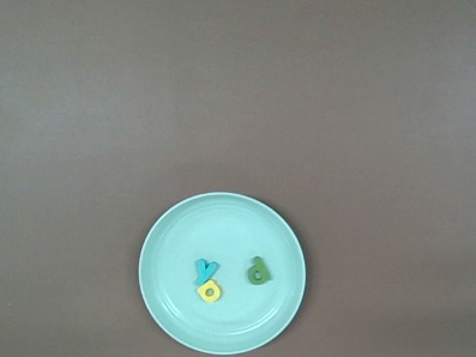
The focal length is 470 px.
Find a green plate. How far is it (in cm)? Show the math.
Position in the image: (227, 326)
Opposite edges: (138, 273), (306, 273)
Apparent span = 306 - 138 = 168 px
Physical span ~ 20.0 cm
Depth = focal length * physical span / apparent span = 470 * 20.0 / 168 = 56.0 cm
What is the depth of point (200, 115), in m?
0.545
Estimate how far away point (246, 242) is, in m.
0.565
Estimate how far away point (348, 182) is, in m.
0.554
